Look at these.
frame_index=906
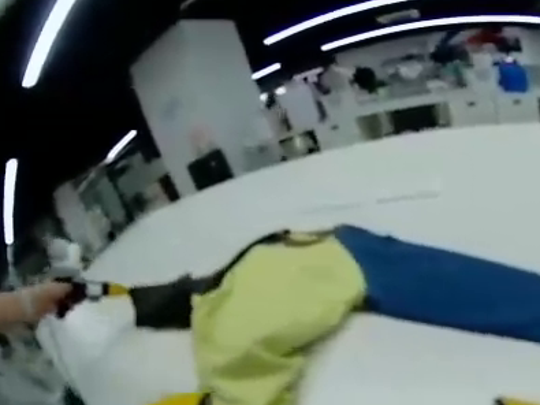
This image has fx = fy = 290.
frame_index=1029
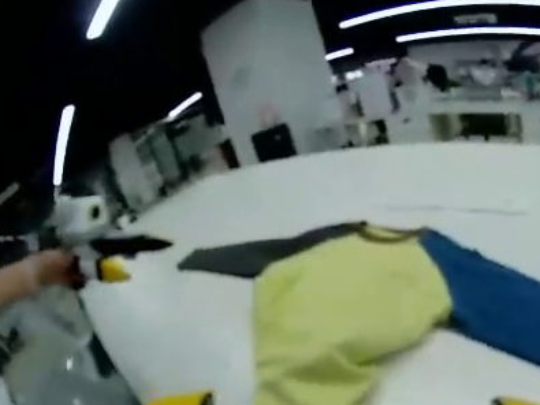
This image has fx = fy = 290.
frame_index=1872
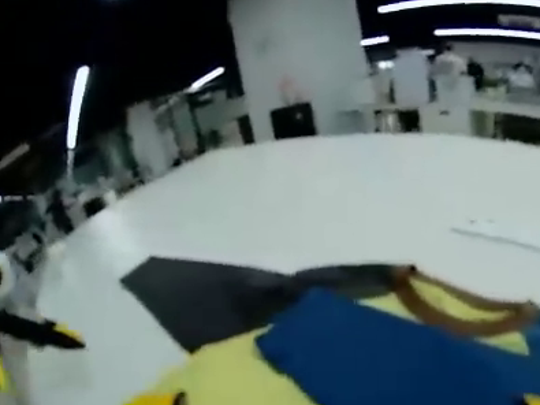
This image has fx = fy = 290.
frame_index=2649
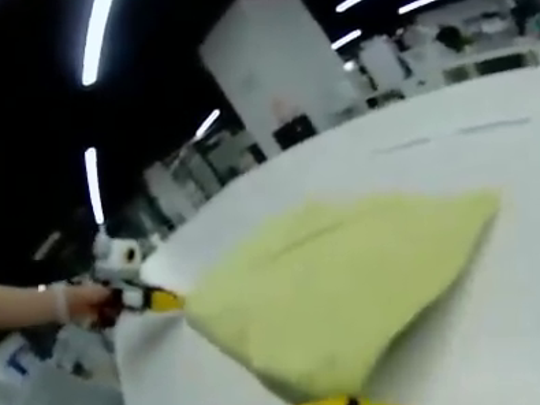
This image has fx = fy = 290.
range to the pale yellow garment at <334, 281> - 8.3 in
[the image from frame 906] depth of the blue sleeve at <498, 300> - 8.4 in
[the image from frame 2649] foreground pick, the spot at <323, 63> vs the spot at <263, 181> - The spot at <263, 181>
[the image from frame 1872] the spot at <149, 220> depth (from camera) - 29.4 in
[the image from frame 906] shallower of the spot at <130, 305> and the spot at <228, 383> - The spot at <228, 383>
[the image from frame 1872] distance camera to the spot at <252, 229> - 18.4 in
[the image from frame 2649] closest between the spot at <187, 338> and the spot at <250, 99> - The spot at <187, 338>
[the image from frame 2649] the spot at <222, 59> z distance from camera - 125.7 in
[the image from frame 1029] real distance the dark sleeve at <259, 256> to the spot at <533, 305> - 19.0 in
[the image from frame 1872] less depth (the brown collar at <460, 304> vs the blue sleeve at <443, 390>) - The blue sleeve
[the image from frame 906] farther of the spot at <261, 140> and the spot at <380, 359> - The spot at <261, 140>
